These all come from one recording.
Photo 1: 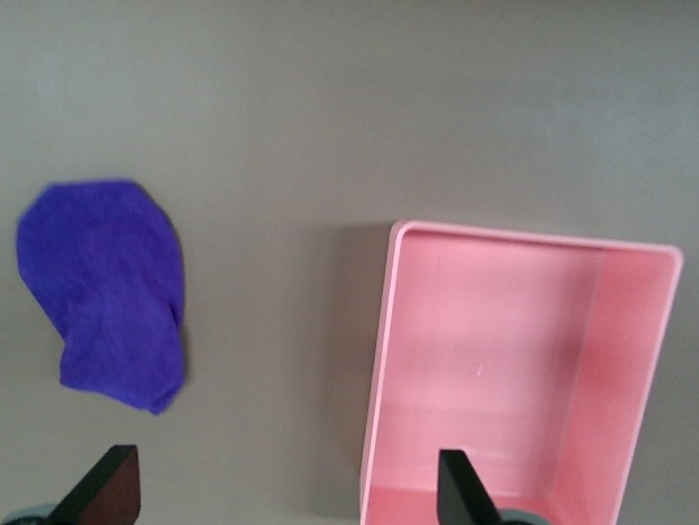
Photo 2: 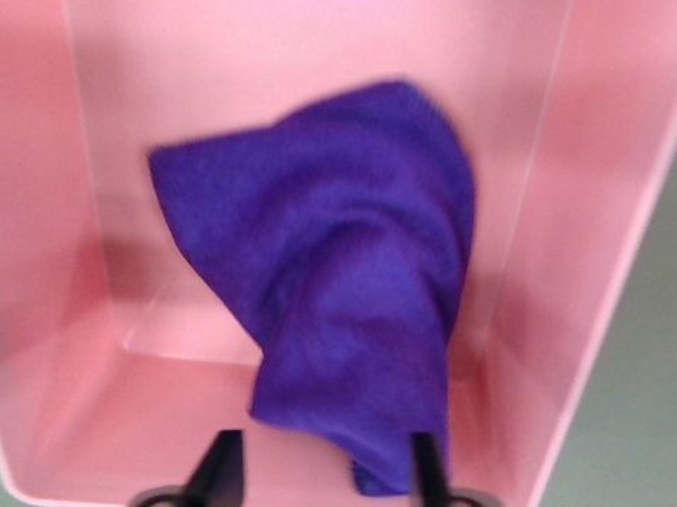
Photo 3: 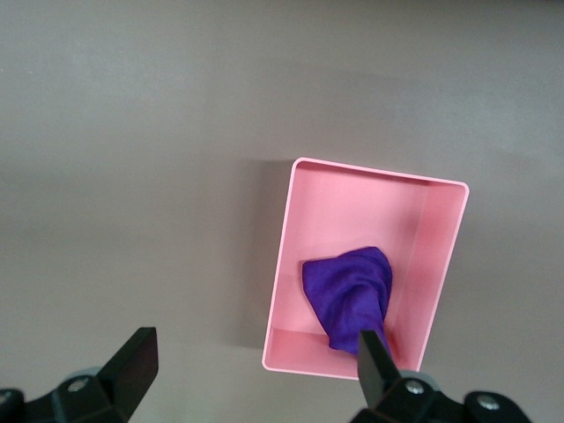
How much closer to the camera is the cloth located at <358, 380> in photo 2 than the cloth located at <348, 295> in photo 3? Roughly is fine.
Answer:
31cm
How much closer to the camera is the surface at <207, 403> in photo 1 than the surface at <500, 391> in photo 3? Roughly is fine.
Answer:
11cm
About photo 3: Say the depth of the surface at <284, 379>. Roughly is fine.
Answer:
63cm
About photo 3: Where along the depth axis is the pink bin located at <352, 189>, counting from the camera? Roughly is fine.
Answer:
55cm
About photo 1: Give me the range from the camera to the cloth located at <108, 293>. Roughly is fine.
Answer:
49cm
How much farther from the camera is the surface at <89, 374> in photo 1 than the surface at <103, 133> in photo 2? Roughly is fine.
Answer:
21cm
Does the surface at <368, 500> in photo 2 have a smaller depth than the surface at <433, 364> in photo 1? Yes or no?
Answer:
yes
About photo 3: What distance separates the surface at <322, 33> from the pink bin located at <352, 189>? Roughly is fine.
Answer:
24cm
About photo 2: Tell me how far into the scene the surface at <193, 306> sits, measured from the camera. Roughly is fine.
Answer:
32cm
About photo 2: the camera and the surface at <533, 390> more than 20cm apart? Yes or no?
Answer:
yes
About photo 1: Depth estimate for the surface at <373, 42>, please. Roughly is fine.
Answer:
48cm
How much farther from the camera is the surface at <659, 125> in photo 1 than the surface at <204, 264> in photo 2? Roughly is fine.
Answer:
22cm
